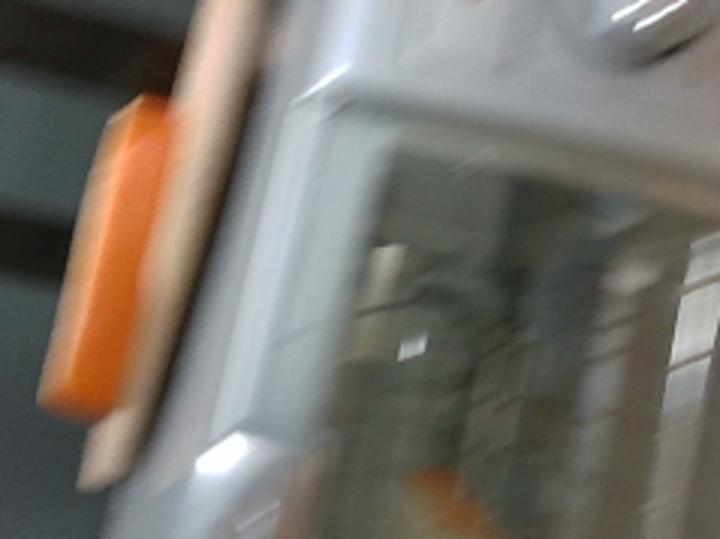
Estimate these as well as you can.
[request] I'd like the distance from the camera to the point at (185, 130). In centimeters, please.
[reply] 28.1
[request] Please report the distance between the lens and the point at (350, 16). In centimeters, please.
[reply] 23.5
[request] How far is the point at (594, 179) from where the picture was taken, in centimeters?
[reply] 24.0
[request] What is the Euclidean distance between the point at (350, 16) and the point at (594, 179), in centimeters?
[reply] 7.5
[request] Can you tell how far the point at (396, 76) is from the camera, in centimeters?
[reply] 23.3
[request] The point at (353, 302) is how far from the camera, in centimeters?
[reply] 23.3
[request] What is the depth value of the point at (513, 133), in centimeters?
[reply] 23.5
[request] depth of the point at (308, 441)
In centimeters, please.
[reply] 23.0
